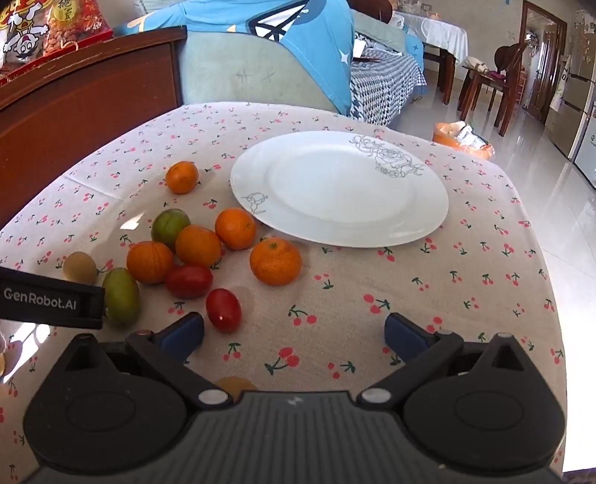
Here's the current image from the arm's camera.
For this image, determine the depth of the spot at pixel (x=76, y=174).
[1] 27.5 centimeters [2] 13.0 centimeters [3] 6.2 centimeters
[1] 27.5 centimeters

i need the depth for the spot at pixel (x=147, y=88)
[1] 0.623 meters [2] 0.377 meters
[2] 0.377 meters

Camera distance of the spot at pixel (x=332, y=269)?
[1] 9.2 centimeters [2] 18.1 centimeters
[2] 18.1 centimeters

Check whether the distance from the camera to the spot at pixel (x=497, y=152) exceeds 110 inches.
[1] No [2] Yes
[1] No

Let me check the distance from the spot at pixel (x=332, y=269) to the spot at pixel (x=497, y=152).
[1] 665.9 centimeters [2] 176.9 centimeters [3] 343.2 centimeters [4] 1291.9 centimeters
[2] 176.9 centimeters

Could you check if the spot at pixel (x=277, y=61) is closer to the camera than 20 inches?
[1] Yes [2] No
[1] Yes

